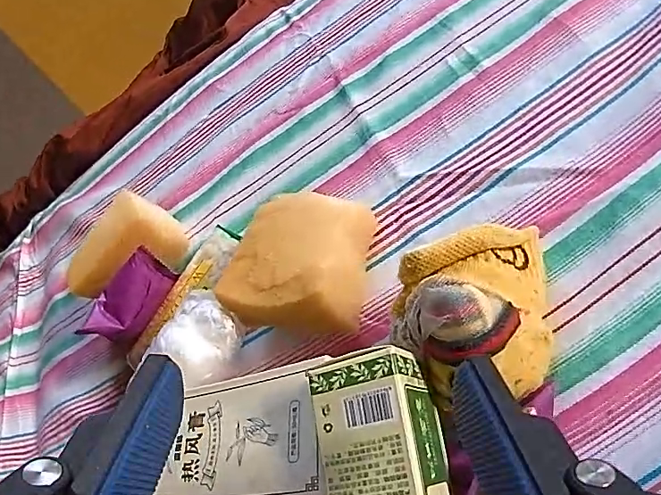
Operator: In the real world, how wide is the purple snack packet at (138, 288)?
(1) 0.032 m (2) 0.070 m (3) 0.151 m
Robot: (1)
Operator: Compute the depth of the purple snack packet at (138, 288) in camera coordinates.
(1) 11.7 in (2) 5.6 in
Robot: (1)
